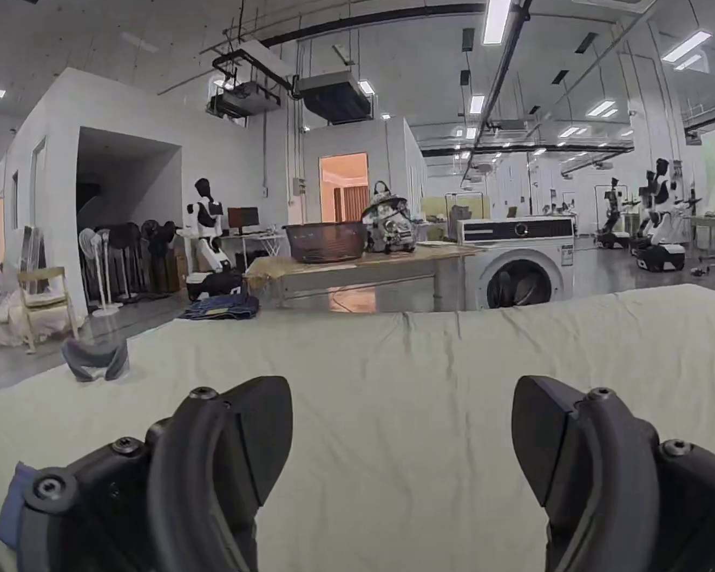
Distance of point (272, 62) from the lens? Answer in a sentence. The camera sees point (272, 62) at a depth of 3.72m.
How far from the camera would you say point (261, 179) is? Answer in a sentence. The distance between the lens and point (261, 179) is 6.16m.
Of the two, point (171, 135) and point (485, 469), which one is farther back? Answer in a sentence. Seen from the camera, of point (171, 135) and point (485, 469) the further one is point (171, 135).
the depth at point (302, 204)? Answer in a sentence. The camera is separated from point (302, 204) by 6.60m.
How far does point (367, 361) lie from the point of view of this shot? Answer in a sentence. Point (367, 361) is at a depth of 0.69m.
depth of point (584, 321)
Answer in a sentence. The depth of point (584, 321) is 0.69m.
